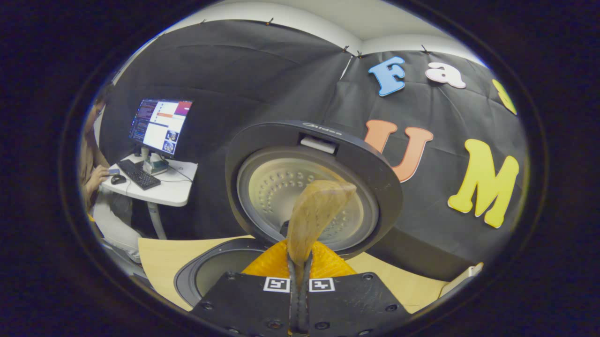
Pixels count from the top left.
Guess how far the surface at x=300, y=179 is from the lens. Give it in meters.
Maybe 0.145 meters.
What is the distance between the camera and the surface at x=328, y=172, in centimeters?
12.5 centimeters or so.
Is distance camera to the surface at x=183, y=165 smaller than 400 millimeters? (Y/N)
N
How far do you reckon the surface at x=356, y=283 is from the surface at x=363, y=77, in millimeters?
Around 1211 millimeters.
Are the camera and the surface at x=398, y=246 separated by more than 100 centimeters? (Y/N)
N
